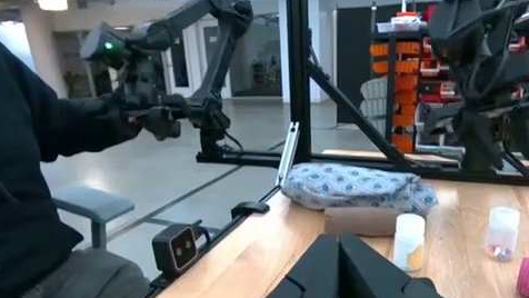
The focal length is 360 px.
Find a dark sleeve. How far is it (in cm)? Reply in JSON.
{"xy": [77, 129], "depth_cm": 63.3}
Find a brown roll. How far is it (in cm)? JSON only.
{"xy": [368, 221], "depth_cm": 49.8}
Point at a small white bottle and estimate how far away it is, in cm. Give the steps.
Pixel: (503, 220)
Endpoints: (498, 259), (506, 207)
Size in the image = √((506 − 498)² + (259 − 207)²) = 53 px
Actual size ≈ 6.6 cm
Depth = focal length × actual size ÷ size in the image = 360 × 6.6 ÷ 53 = 44.8 cm
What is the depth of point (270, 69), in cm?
486.5
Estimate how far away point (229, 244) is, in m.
0.506
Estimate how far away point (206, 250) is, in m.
0.488
